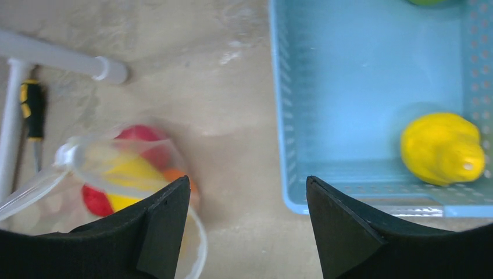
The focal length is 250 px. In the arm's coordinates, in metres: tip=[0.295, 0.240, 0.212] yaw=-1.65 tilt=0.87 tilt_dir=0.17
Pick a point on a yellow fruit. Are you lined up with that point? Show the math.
Yellow fruit: pixel (443, 148)
Going straight down, the gripper lands at: (280, 171)
Gap right in the picture ≈ 0.151 m
Gap up in the picture ≈ 0.023 m
Picture right, in the arm's axes = (cos(yaw), sin(yaw)) = (cos(-1.65), sin(-1.65)) = (-0.079, -0.997)
Picture up, in the arm's axes = (-sin(yaw), cos(yaw)) = (0.997, -0.079)
Move = gap right · picture right + gap up · picture up = 0.151 · (-0.079, -0.997) + 0.023 · (0.997, -0.079) = (0.011, -0.152) m
Goal = tip + move = (0.295, 0.240) + (0.011, -0.152) = (0.306, 0.088) m
Length of the move = √(0.011² + (-0.152)²) = 0.152 m
Lined up (within 0.02 m)? 0.152 ≥ 0.02, so no
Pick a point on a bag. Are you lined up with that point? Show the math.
Bag: pixel (125, 174)
Going straight down, the gripper lands at: (280, 171)
Gap right in the picture ≈ -0.159 m
Gap up in the picture ≈ -0.006 m
Picture right, in the arm's axes = (cos(yaw), sin(yaw)) = (cos(-1.65), sin(-1.65)) = (-0.079, -0.997)
Picture up, in the arm's axes = (-sin(yaw), cos(yaw)) = (0.997, -0.079)
Move = gap right · picture right + gap up · picture up = -0.159 · (-0.079, -0.997) + (-0.006) · (0.997, -0.079) = (0.007, 0.159) m
Goal = tip + move = (0.295, 0.240) + (0.007, 0.159) = (0.302, 0.399) m
Length of the move = √(0.007² + 0.159²) = 0.159 m
Lined up (within 0.02 m)? 0.159 ≥ 0.02, so no
